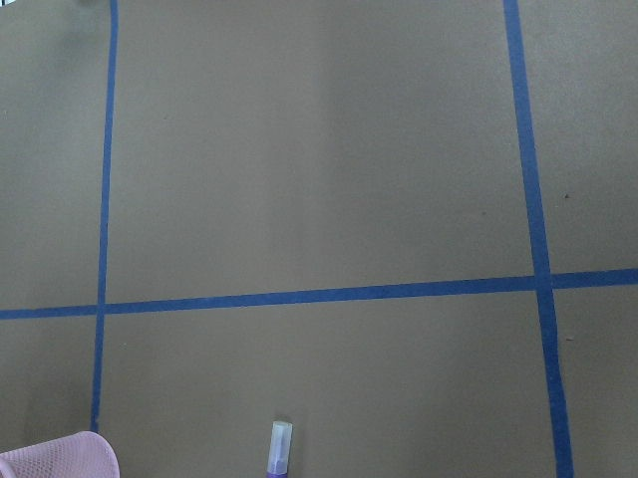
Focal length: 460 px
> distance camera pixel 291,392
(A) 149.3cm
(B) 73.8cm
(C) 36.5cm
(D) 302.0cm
(C) 36.5cm
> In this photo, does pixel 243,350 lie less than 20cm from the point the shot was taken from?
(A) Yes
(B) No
(B) No
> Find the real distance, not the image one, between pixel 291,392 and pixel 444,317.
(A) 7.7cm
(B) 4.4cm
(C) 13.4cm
(C) 13.4cm
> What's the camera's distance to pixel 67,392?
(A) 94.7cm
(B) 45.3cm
(B) 45.3cm
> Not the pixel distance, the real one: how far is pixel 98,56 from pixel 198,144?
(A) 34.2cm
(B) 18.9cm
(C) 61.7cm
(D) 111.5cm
(B) 18.9cm
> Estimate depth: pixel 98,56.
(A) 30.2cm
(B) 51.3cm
(B) 51.3cm
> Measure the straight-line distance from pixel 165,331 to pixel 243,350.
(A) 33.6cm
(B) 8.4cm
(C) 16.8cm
(B) 8.4cm
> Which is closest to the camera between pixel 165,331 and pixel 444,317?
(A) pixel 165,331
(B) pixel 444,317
(B) pixel 444,317
